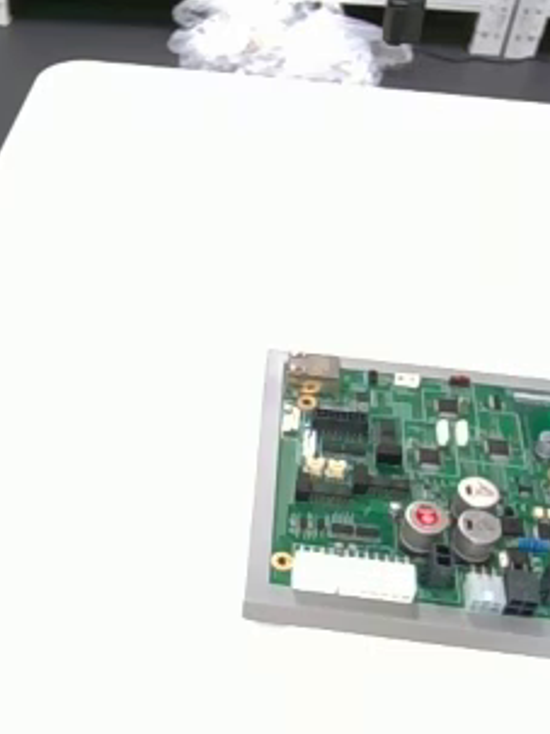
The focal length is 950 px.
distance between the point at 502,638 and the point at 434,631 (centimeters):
2.8
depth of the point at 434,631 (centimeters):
40.2
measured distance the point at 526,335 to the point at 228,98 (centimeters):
43.9
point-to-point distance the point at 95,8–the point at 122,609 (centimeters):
242.8
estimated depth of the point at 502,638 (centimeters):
40.1
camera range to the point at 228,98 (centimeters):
103.4
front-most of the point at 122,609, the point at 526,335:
point at 122,609
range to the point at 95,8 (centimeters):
266.4
